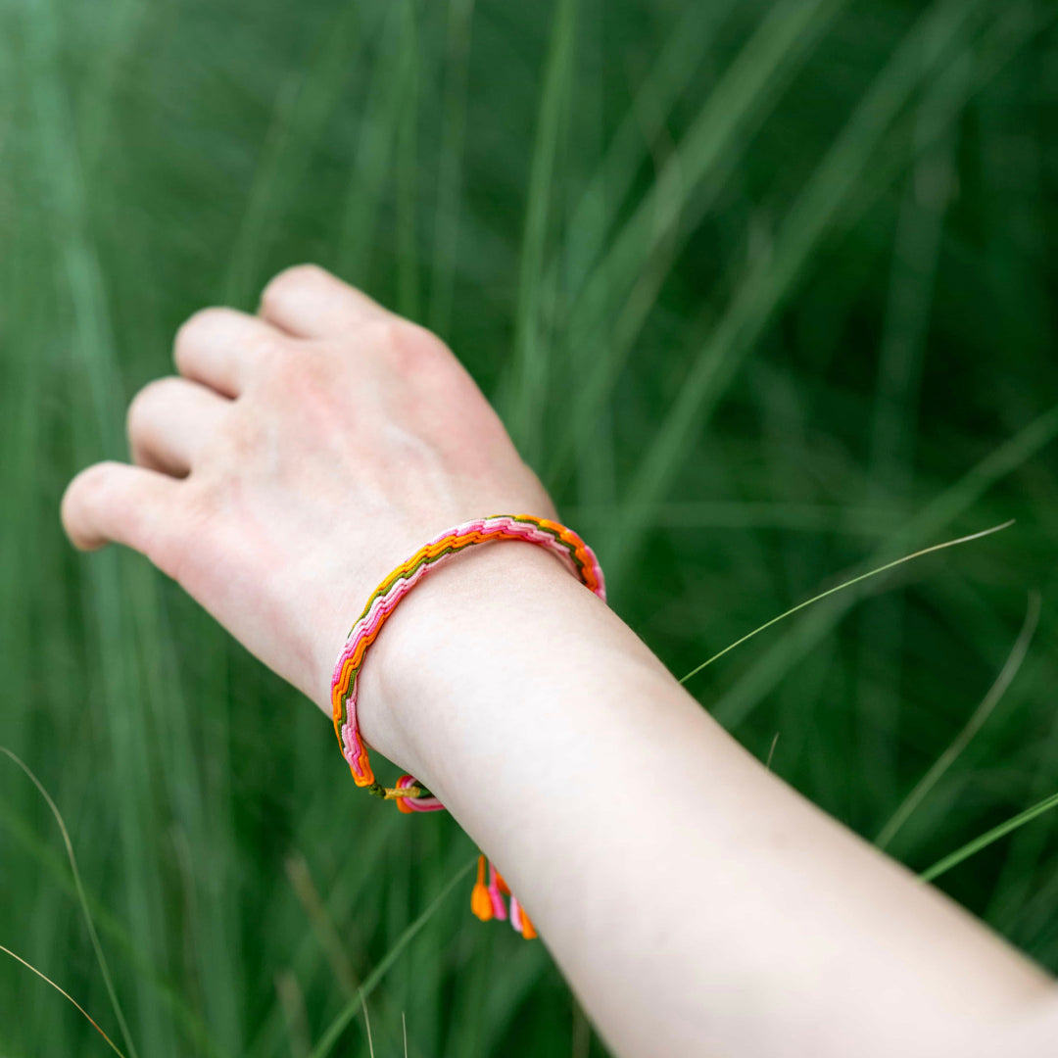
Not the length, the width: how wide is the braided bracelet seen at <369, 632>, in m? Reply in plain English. The width across the braided bracelet seen at <369, 632> works out to 0.056 meters.
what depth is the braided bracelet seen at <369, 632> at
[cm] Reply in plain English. The camera sees the braided bracelet seen at <369, 632> at a depth of 28.5 centimeters.
